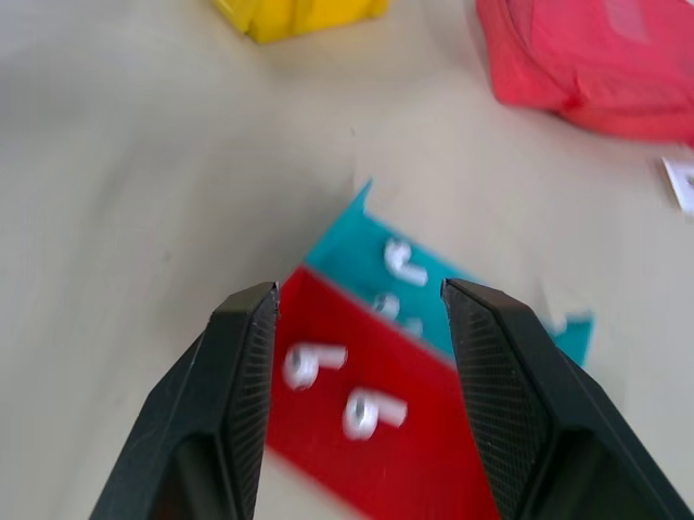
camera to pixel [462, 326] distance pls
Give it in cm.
9.1 cm
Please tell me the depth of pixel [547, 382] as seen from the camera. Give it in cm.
6.1 cm
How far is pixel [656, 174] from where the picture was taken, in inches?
15.1 in
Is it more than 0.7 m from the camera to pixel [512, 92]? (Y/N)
N
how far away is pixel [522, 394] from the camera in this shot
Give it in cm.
6.3 cm
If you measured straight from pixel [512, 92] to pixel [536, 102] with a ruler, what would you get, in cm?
2.3 cm
